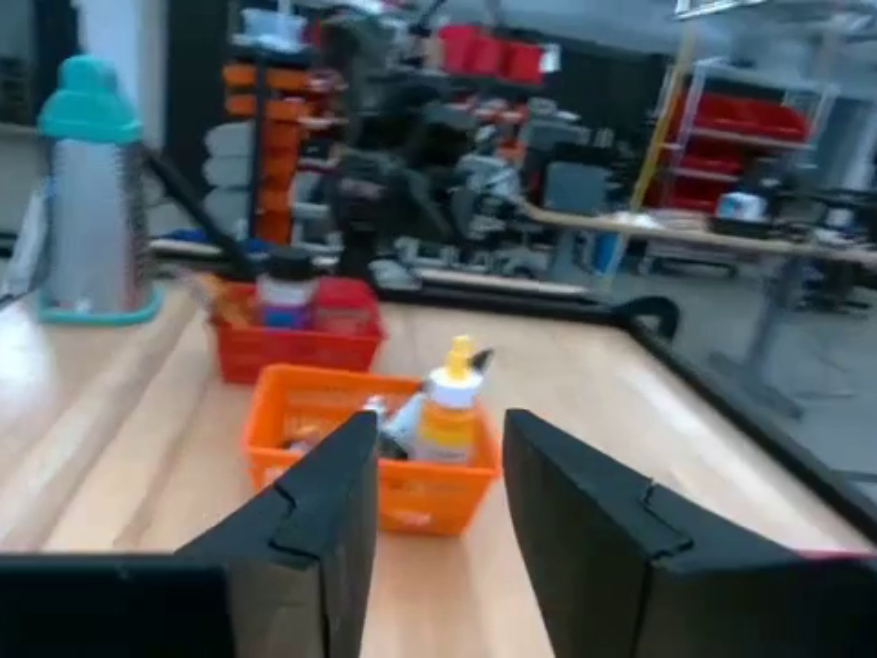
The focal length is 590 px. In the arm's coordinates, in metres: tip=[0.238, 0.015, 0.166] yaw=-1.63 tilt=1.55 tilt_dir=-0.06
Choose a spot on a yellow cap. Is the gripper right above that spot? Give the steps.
Yellow cap: at (457, 373)
Spot straight below the gripper: below the picture
Gap right in the picture ≈ 0.048 m
Gap up in the picture ≈ 0.218 m
Picture right, in the arm's axes = (cos(yaw), sin(yaw)) = (cos(-1.63), sin(-1.63)) = (-0.059, -0.998)
Picture up, in the arm's axes = (-sin(yaw), cos(yaw)) = (0.998, -0.059)
Move = gap right * picture right + gap up * picture up = 0.048 * (-0.059, -0.998) + 0.218 * (0.998, -0.059) = (0.215, -0.061) m
New position = tip + move = (0.238, 0.015) + (0.215, -0.061) = (0.453, -0.046) m
Distance to move = sqrt(0.215^2 + (-0.061)^2) = 0.223 m
Lined up (within 0.02 m)? 0.223 >= 0.02, so no
